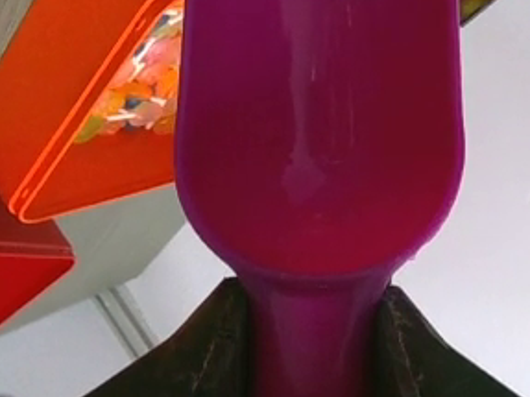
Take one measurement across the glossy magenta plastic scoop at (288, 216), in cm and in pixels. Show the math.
Real size: about 4.2 cm
Endpoints: (189, 216), (444, 216)
Size in the image = 444 - 189 = 255 px
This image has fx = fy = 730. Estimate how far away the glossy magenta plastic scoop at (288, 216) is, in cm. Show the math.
Distance from the camera = focal length * real size / size in the image = 730 * 4.2 / 255 = 12.0 cm
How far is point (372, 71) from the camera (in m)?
0.118
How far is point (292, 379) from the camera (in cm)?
11.9
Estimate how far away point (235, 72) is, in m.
0.119
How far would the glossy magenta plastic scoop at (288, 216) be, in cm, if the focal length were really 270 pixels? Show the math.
Distance from the camera = focal length * real size / size in the image = 270 * 4.2 / 255 = 4.4 cm
